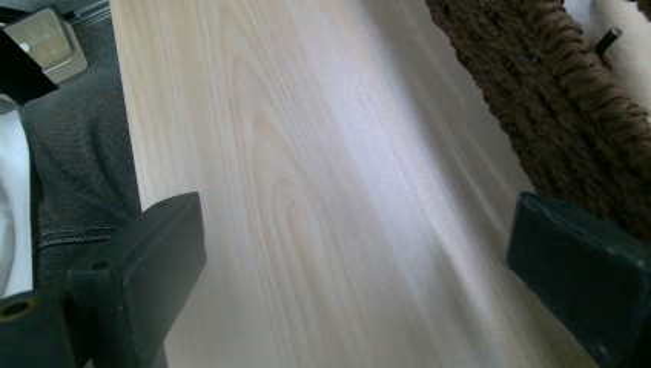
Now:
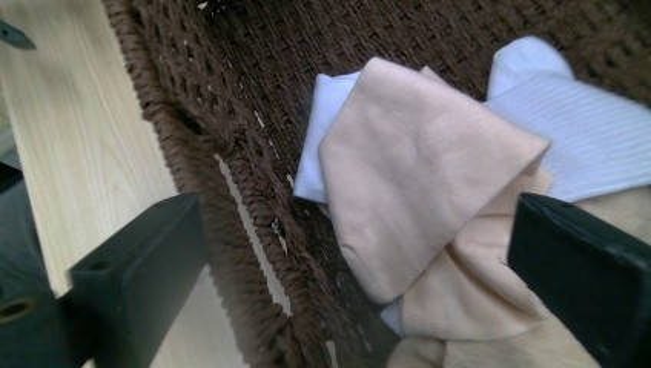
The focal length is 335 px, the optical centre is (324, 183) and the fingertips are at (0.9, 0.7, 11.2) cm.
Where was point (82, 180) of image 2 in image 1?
[191, 46]
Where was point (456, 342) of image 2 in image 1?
out of view
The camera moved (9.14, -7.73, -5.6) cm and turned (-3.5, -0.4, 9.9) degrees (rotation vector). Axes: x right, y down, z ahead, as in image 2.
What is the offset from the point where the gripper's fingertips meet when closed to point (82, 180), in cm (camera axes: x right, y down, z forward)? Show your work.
Same point in image 1: (191, 46)
Lens distortion: small
Corrected for the turn = (191, 46) rotated by (3.5, 0.4, -9.9) degrees = (167, 48)
Shift in y = 48 - 180 = -132 px
Pixels from centre = 48 - 183 = -135 px
Depth = (focal length × move down - pixels from centre × move ahead) / shift = (335 × (-7.73) - (-135) × (-5.6)) / (-132) = (-2589.55 - 756) / (-132) = -3345.55 / (-132) = 25.3 cm
Right of the camera ≈ -18.5 cm
Down from the camera ≈ -0.3 cm
Offset = (right, down, depth) - fingertips = (-18.5, -0.3, 25.3) - (0.9, 0.7, 11.2) = (-19.4, -1.0, 14.1) cm
If I closed now, would that point be between the fingertips? no
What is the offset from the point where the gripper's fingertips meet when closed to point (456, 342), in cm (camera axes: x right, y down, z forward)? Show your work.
Same point in image 1: out of view, so can't triangulate
Estimated depth ≈ 15.1 cm
Right of the camera = (x - centre x) × depth / focal length = (456 - 324) × 15.1 / 335 = 5.9 cm
Down from the camera = (y - centre y) × depth / focal length = (342 - 183) × 15.1 / 335 = 7.2 cm
Offset = (right, down, depth) - fingertips = (5.9, 7.2, 15.1) - (0.9, 0.7, 11.2) = (5.0, 6.5, 3.9) cm
If I closed now, would that point be between the fingertips? no
